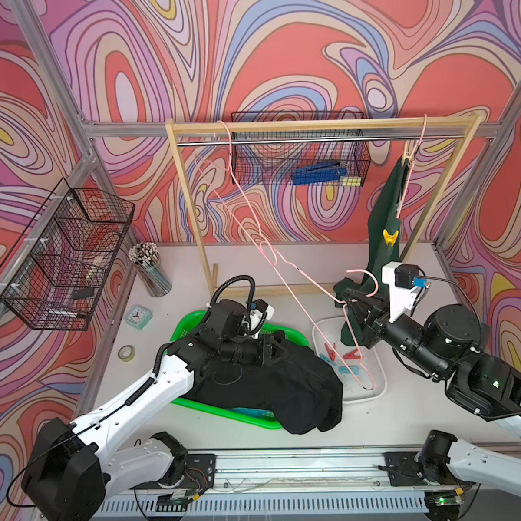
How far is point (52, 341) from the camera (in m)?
0.813
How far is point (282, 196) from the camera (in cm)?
111.4
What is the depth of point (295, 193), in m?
1.111
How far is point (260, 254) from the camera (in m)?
0.700
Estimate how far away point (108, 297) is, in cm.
108.0
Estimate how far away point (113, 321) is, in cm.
107.1
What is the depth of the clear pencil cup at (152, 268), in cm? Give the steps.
Physical size ≈ 19.9 cm
Endpoints: (138, 242), (167, 294)
Size in the image = √((167 − 138)² + (294 − 242)²) = 60 px
Focal length ≈ 320 px
Depth = focal length × physical size ÷ size in the image = 320 × 19.9 ÷ 60 = 106.1 cm
